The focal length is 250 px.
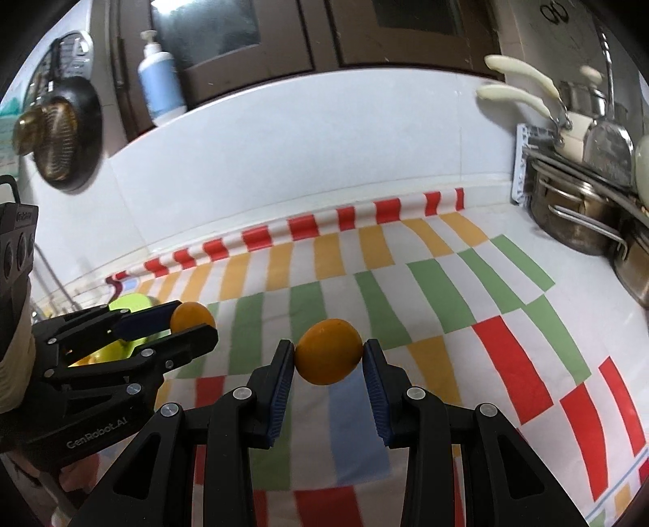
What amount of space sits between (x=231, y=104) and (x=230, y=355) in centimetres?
32.6

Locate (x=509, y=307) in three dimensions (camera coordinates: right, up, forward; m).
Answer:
(0.192, -0.030, 0.214)

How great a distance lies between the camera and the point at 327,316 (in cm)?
25.8

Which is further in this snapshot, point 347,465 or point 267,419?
point 347,465

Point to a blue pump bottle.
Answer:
(160, 77)

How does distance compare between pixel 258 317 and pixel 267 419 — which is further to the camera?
pixel 258 317

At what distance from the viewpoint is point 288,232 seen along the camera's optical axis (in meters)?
0.379

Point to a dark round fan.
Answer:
(61,134)

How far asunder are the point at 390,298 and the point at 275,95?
30.7cm

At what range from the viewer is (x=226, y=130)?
29.0 cm

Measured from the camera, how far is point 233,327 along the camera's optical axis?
0.874 feet

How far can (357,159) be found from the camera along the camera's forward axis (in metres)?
0.346

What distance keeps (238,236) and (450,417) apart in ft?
1.212

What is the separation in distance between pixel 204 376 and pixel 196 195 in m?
0.277

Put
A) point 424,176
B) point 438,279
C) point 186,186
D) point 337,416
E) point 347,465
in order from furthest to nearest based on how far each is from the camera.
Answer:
1. point 424,176
2. point 186,186
3. point 438,279
4. point 337,416
5. point 347,465

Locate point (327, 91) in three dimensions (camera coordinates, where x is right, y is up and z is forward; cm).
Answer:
(-0.1, 26.1, 27.5)

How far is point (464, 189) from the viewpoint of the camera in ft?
1.205

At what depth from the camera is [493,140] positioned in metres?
0.328

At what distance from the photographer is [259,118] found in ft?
0.946
